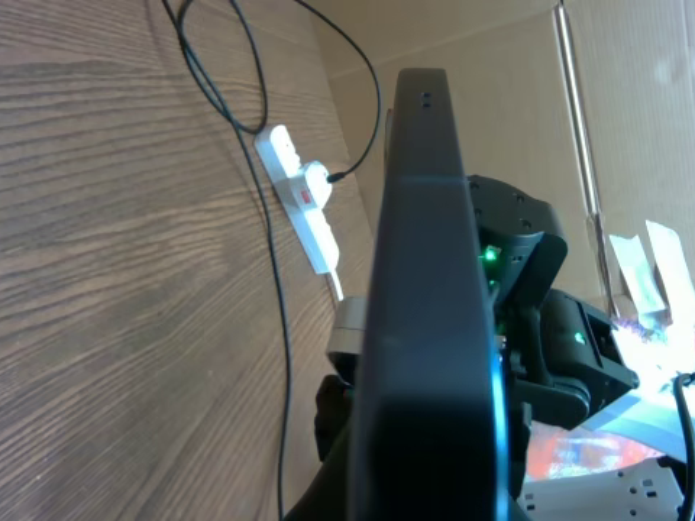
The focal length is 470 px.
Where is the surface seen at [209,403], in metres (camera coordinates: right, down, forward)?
(-0.114, 0.119, 0.404)

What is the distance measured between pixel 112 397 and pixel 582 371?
0.293m

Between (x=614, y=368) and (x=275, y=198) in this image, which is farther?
(x=275, y=198)

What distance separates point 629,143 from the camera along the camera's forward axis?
82.2 cm

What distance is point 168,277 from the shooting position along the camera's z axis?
392mm

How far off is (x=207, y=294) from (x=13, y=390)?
0.598 feet

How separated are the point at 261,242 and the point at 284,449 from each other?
0.735ft

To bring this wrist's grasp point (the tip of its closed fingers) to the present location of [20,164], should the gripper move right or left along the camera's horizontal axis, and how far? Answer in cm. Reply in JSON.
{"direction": "left", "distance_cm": 20.0}

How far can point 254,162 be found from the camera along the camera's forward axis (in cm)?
56.6

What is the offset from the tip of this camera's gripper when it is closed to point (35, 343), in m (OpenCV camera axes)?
(-0.182, 0.013, 0.184)

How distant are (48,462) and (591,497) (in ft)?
1.350

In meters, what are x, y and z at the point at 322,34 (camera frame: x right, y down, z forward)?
(-0.047, -0.440, 0.919)

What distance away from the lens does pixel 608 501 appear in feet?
1.269

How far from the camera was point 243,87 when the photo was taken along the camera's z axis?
1.927 feet

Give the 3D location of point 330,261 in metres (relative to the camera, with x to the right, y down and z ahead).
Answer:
(-0.022, 0.001, 0.673)

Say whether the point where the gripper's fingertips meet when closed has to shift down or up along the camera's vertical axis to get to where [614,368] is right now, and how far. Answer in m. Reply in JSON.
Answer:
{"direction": "down", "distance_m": 0.030}

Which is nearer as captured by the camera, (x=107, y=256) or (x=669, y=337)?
(x=107, y=256)

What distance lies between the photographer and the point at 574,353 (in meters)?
0.259

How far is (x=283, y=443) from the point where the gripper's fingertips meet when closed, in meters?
0.434

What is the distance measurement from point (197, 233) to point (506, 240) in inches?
11.99

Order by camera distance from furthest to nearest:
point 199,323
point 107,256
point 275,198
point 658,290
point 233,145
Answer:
1. point 658,290
2. point 275,198
3. point 233,145
4. point 199,323
5. point 107,256

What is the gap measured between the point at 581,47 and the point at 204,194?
0.723 meters

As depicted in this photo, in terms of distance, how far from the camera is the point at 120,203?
36.1cm

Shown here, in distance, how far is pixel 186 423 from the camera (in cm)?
37.4

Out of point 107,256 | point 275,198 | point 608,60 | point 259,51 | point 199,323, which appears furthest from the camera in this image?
point 608,60

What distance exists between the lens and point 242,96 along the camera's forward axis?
1.897 feet

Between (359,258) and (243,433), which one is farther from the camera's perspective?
(359,258)
